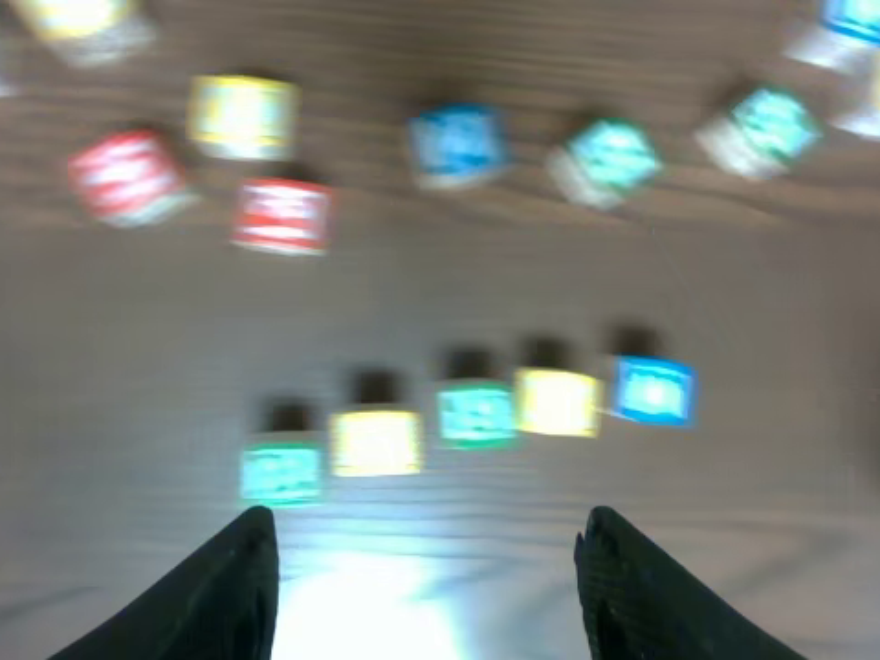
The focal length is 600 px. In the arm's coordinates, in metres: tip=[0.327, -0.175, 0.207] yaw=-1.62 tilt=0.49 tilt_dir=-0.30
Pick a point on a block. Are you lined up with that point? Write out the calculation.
Block: pixel (242, 103)
Where the gripper would land: (369, 407)
Error right in the picture ≈ -0.059 m
Error up in the picture ≈ 0.138 m
Picture right, in the arm's axes = (cos(yaw), sin(yaw)) = (cos(-1.62), sin(-1.62)) = (-0.049, -0.999)
Picture up, in the arm's axes = (-sin(yaw), cos(yaw)) = (0.999, -0.049)
Move = error right × picture right + error up × picture up = -0.059 × (-0.049, -0.999) + 0.138 × (0.999, -0.049) = (0.141, 0.052) m
Target = tip + move = (0.327, -0.175) + (0.141, 0.052) = (0.468, -0.123) m
Length of the move = √(0.141² + 0.052²) = 0.150 m
Lined up (within 0.02 m)? 0.150 ≥ 0.02, so no
